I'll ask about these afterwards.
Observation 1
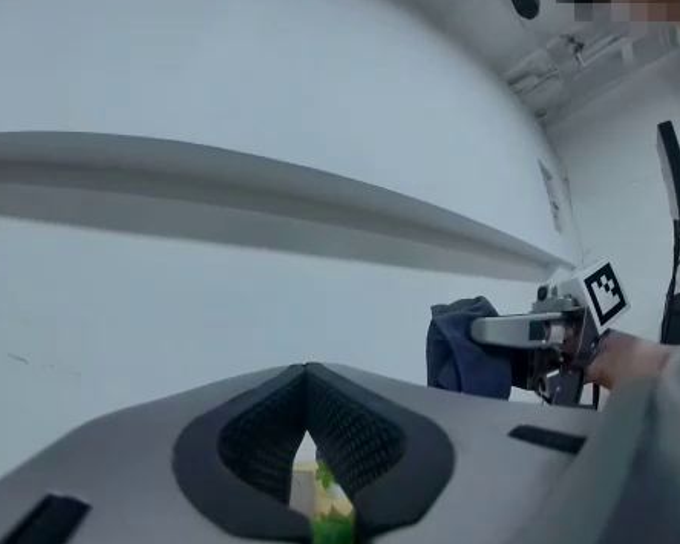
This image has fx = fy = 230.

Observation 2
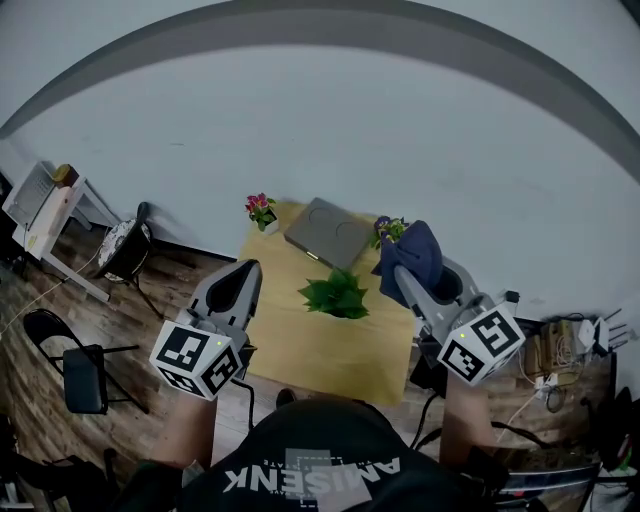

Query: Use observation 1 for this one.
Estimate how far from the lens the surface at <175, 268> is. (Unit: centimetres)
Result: It's roughly 43.8 cm from the lens.
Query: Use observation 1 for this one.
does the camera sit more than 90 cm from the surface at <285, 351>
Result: No.
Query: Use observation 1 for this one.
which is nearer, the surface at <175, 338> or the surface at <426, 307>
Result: The surface at <175, 338>, it seems.
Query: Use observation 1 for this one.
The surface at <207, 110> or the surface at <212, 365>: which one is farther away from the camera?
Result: The surface at <212, 365> sits farther back.
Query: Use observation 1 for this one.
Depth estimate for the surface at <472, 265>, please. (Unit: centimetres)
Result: 96.1 cm or so.
